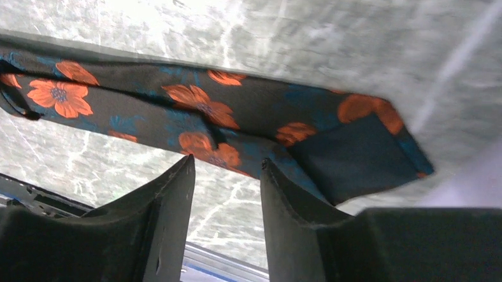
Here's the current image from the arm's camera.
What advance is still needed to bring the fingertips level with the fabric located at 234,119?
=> ~0.7 inches
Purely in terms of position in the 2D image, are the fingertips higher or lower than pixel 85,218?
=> higher
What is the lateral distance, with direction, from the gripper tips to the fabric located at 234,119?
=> 0.2 inches to the right
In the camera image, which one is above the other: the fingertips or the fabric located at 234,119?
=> the fabric located at 234,119
